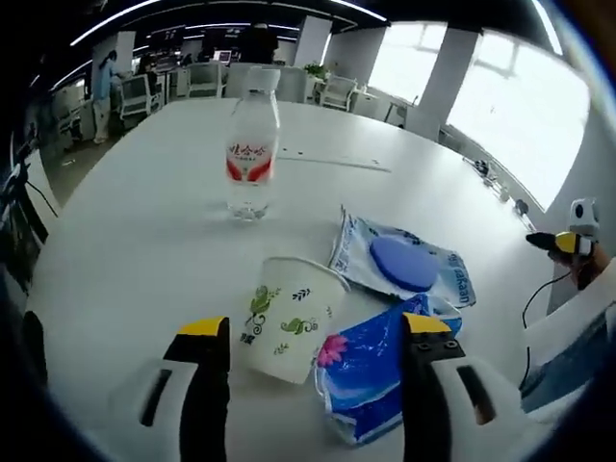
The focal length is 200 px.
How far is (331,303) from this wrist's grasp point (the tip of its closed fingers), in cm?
1.6

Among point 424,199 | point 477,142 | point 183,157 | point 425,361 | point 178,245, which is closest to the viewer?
point 425,361

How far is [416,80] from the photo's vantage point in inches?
92.09

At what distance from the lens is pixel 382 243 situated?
10.08 inches

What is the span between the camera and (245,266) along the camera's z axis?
0.20 m

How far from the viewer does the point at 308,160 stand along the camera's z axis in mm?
399

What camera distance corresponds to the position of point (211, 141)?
1.244 ft

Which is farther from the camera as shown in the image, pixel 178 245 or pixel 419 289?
pixel 419 289

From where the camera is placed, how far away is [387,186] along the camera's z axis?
405mm

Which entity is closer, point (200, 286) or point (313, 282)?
point (313, 282)

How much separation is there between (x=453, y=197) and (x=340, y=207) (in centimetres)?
41.6

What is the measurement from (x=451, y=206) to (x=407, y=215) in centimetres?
21.5

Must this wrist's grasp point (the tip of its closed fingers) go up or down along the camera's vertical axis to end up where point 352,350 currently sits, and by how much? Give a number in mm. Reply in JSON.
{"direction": "down", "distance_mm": 53}

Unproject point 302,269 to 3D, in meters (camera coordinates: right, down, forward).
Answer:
(-0.008, 0.028, 0.136)

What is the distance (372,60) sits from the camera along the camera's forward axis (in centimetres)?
310.3

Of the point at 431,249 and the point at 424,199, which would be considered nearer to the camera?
the point at 431,249

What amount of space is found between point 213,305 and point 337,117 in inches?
32.08

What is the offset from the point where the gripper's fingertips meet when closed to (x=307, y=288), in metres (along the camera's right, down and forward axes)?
(-0.002, -0.012, 0.004)

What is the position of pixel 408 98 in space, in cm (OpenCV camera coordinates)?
(156.8, -216.9, 260.5)

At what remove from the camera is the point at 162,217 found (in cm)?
21.2

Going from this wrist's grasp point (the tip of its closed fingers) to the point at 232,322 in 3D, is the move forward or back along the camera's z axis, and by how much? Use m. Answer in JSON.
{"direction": "forward", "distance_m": 0.032}

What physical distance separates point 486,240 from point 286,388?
544mm

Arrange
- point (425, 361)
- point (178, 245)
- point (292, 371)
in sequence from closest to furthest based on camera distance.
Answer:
point (425, 361)
point (292, 371)
point (178, 245)

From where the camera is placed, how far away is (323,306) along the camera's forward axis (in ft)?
0.41

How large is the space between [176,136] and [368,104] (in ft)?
10.85

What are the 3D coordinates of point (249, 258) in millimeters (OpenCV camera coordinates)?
(-69, 31, 209)

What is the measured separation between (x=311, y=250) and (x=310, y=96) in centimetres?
339.8
